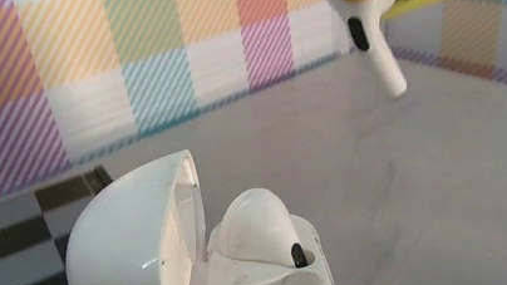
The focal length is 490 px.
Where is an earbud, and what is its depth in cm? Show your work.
Location: (257, 231)
Opposite edges: (222, 220), (295, 231)
Apparent span = √((295 - 222)² + (231 - 220)²) = 74 px
Real span ≈ 1.3 cm
Depth = focal length · real span / apparent span = 490 · 1.3 / 74 = 8.6 cm
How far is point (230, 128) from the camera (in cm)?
57.3
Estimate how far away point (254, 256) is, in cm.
8.1
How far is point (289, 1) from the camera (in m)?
0.702
